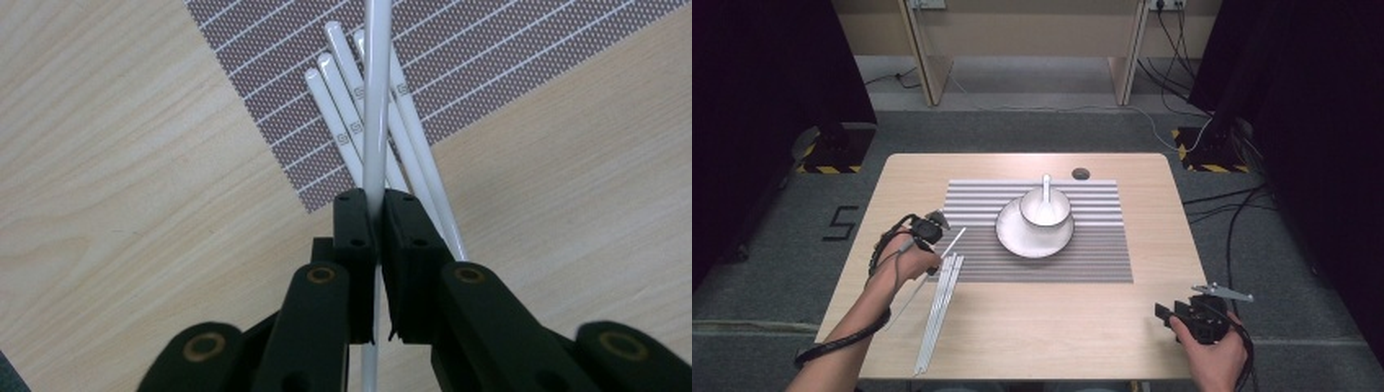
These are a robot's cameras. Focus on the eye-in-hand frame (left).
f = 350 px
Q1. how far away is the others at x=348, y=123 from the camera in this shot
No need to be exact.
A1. 16 cm.

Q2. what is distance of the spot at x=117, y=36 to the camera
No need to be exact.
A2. That's 17 cm.

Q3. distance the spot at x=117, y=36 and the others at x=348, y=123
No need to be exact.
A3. Close to 12 cm.

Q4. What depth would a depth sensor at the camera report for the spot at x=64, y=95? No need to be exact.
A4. Maybe 17 cm.

